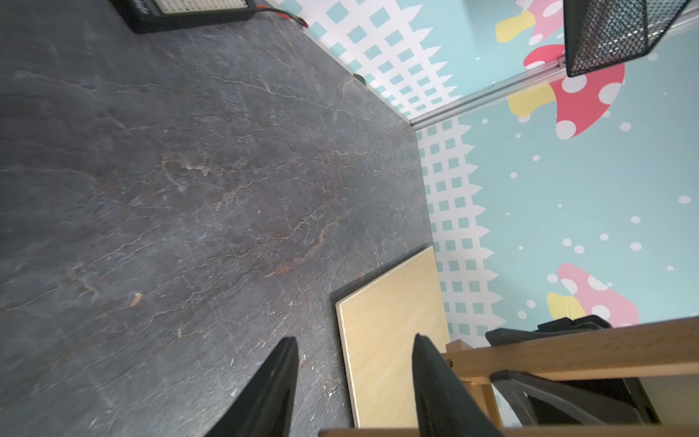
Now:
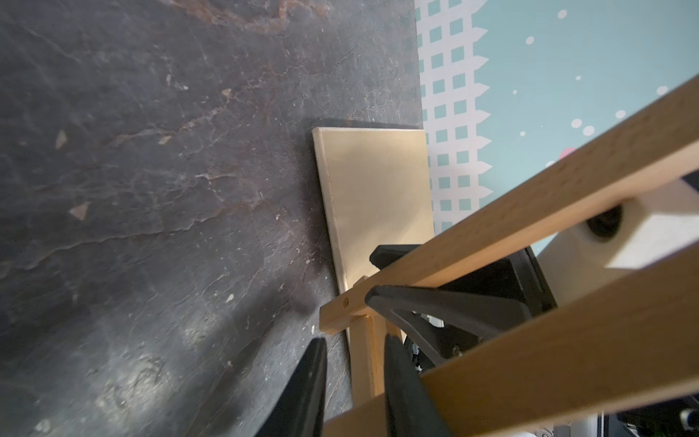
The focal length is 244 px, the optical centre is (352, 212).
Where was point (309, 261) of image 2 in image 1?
[331, 394]
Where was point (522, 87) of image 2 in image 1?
[513, 210]
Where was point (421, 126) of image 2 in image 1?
[429, 240]
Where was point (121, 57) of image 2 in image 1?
[252, 313]
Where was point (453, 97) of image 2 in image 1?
[456, 214]
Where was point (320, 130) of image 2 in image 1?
[340, 304]
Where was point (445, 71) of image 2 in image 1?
[447, 194]
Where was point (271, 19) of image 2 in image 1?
[314, 247]
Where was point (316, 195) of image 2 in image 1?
[337, 342]
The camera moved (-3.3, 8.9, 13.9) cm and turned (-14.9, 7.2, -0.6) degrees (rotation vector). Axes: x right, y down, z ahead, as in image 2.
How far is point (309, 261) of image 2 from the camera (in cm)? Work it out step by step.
Match in image 1: (331, 394)
Lens distortion: small, but non-square pixels can throw off triangulation
Depth ≈ 20.5 cm
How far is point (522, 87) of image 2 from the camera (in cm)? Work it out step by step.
Match in image 1: (513, 210)
Lens distortion: small, but non-square pixels can throw off triangulation
Depth ≈ 56.1 cm
